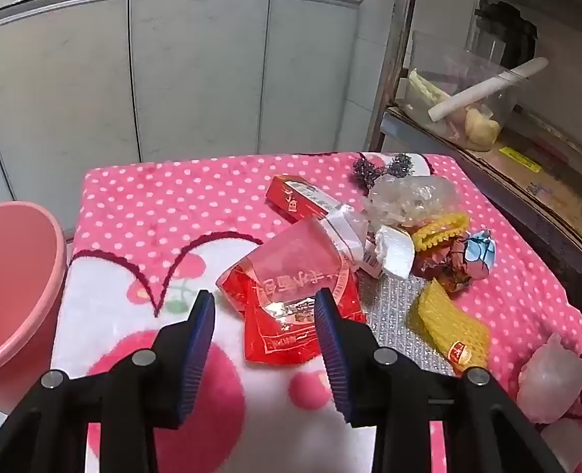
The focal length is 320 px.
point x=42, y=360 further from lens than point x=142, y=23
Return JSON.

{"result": false}

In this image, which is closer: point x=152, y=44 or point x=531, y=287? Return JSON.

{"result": "point x=531, y=287"}

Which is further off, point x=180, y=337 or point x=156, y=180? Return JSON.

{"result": "point x=156, y=180"}

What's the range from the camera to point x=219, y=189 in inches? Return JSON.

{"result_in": 12.8}

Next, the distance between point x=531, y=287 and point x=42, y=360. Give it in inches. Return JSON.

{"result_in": 19.0}

